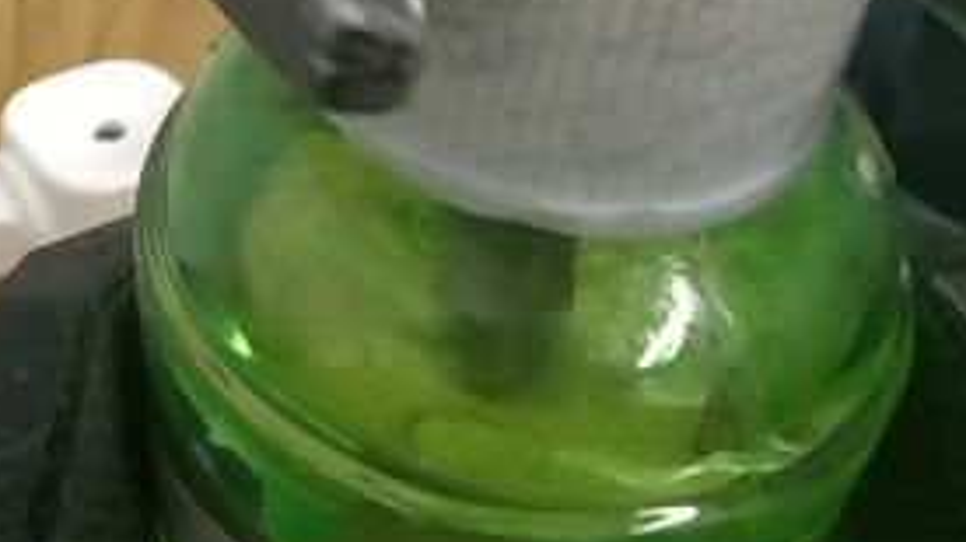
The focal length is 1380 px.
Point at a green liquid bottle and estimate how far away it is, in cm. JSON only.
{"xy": [509, 484], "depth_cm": 6.3}
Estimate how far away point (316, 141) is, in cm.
6.5
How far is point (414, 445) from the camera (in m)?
0.06
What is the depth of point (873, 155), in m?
0.07
